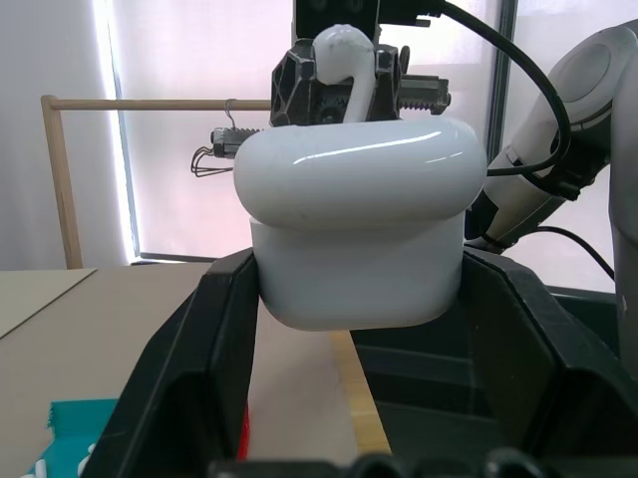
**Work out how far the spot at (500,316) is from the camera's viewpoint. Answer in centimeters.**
7.4 centimeters

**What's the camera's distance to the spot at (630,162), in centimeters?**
21.7 centimeters

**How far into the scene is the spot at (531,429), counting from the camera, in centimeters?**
6.5 centimeters

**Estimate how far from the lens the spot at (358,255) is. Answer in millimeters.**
88 millimeters

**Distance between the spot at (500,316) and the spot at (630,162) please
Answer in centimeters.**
20.9 centimeters

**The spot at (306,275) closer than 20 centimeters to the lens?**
yep

